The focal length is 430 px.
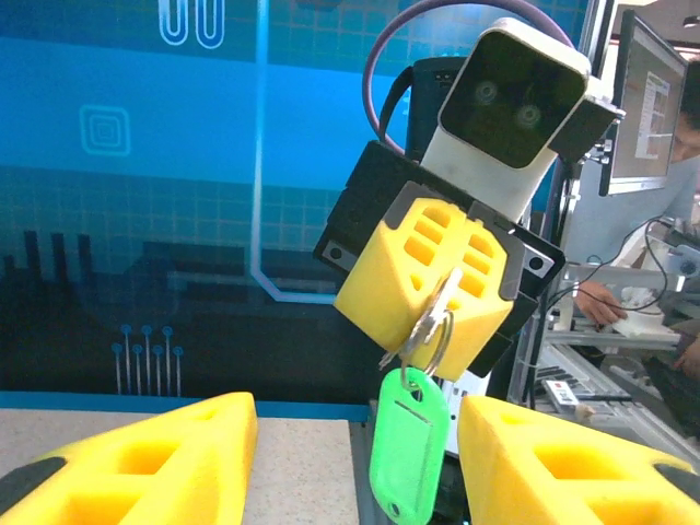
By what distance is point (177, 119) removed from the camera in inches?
26.65

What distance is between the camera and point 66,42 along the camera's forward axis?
0.64m

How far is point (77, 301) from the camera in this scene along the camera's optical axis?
75.0cm

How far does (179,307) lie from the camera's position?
0.76 m

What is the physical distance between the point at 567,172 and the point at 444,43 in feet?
0.96

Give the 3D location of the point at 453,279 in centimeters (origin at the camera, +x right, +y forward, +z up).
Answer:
(3.1, 12.8, -0.5)

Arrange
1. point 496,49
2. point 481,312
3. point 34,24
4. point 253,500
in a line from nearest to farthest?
1. point 481,312
2. point 496,49
3. point 253,500
4. point 34,24

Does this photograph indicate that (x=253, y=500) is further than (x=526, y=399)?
No

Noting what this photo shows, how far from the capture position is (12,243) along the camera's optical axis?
71.5 centimetres

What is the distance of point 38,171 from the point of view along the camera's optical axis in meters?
0.69

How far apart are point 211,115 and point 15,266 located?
1.418 feet

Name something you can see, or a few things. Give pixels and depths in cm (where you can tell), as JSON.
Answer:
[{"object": "green tag", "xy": [410, 443], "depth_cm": 10.4}, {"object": "keys", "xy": [434, 317], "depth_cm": 11.4}, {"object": "keyring", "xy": [436, 359]}]

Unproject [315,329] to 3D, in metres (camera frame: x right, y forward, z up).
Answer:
(-0.064, 0.790, -0.126)

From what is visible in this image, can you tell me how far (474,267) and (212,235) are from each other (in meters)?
0.65

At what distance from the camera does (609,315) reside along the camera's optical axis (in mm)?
1275

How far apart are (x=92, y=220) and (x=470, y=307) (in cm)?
75.7

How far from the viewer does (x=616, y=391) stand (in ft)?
3.11

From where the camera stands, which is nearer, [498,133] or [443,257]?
[443,257]
